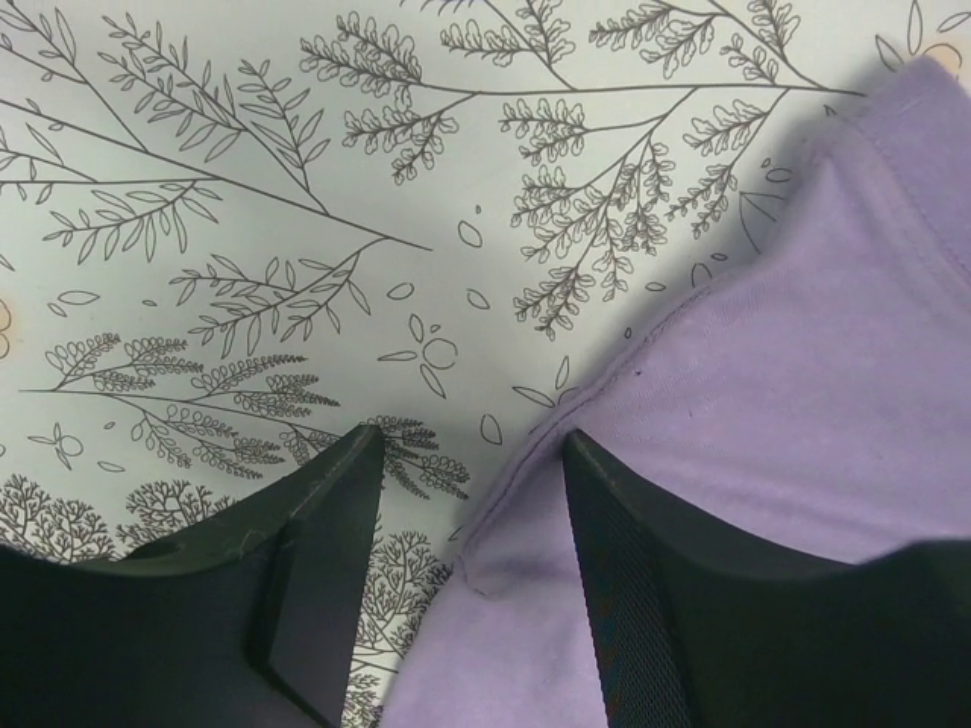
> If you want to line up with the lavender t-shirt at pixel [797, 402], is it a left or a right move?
right
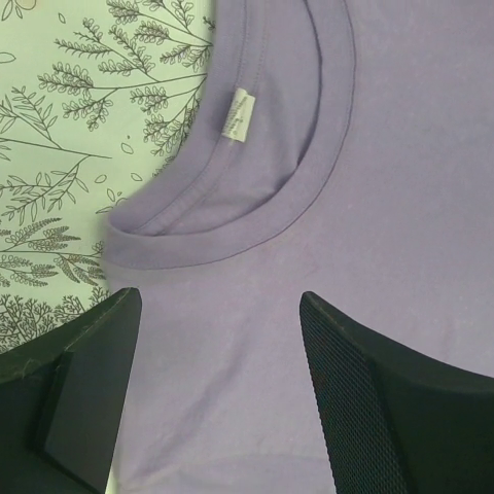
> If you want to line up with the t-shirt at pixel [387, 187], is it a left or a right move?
right
